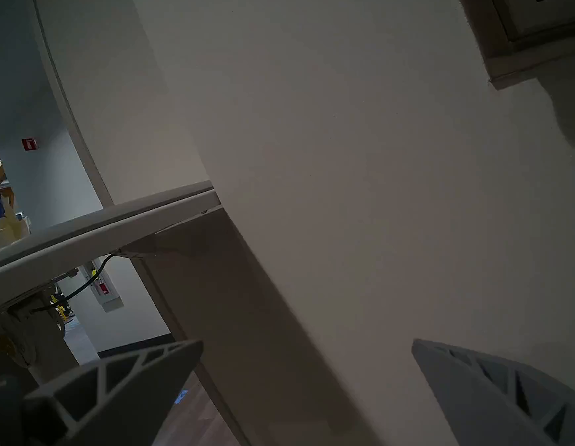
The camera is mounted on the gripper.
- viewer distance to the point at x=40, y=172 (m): 3.059
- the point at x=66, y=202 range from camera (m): 3.052
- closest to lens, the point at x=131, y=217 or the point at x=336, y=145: point at x=131, y=217
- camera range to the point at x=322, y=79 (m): 0.293
